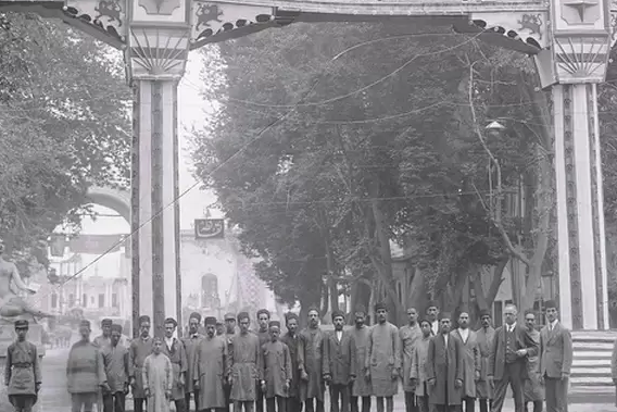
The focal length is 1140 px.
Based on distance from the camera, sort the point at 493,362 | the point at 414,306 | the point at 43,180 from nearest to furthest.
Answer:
the point at 493,362 → the point at 43,180 → the point at 414,306

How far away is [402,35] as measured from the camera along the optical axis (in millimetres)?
21210

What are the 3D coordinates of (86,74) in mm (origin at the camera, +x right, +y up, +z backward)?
(-4905, 2904, -25232)

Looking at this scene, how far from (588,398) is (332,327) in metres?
3.23

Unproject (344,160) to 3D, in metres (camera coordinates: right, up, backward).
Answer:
(0.80, 1.00, -24.95)

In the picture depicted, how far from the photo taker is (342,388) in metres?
14.1

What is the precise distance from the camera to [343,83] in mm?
23266

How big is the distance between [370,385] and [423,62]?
30.1 feet

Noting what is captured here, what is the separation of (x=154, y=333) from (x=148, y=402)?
0.92 m

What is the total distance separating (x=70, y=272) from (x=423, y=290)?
32.4 metres

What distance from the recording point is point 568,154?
14856mm

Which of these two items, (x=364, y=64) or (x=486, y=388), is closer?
(x=486, y=388)

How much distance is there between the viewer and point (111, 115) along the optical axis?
27.0 metres

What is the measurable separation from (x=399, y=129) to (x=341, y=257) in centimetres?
637

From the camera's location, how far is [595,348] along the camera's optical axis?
14.2m

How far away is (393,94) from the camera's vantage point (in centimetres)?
2274

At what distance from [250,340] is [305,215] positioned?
1460 centimetres

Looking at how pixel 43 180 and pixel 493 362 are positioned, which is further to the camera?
pixel 43 180

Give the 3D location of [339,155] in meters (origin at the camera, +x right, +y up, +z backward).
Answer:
(0.67, 1.08, -24.77)

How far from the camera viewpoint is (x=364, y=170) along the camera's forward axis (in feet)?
80.1

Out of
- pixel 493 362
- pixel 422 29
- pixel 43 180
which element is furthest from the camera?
pixel 43 180

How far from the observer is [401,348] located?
552 inches

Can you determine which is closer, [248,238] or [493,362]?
[493,362]
